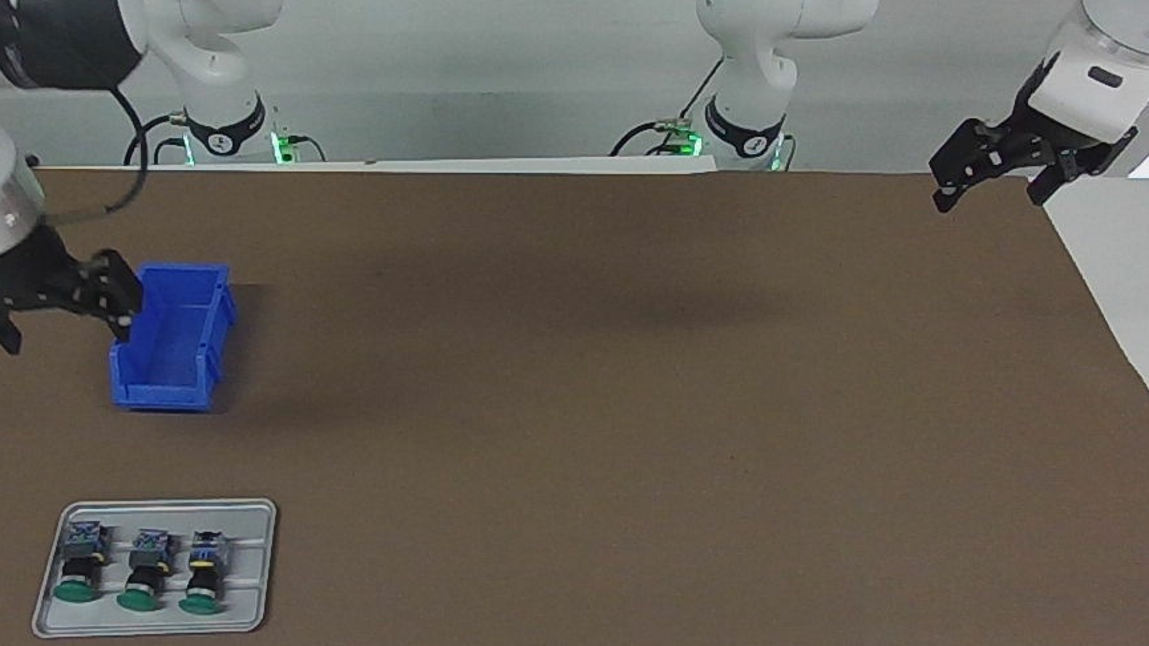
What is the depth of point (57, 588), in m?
0.848
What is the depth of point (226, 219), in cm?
118.2
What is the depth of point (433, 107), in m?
1.919
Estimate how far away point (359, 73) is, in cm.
183.3
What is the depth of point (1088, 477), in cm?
96.6
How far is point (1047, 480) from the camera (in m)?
0.963
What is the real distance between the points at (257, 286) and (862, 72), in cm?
150.9
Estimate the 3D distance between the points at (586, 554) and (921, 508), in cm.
39.3
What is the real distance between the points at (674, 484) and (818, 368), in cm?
25.9
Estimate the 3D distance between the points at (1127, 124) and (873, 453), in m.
0.505
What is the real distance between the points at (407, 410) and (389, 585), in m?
0.215
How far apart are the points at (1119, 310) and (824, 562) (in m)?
0.614
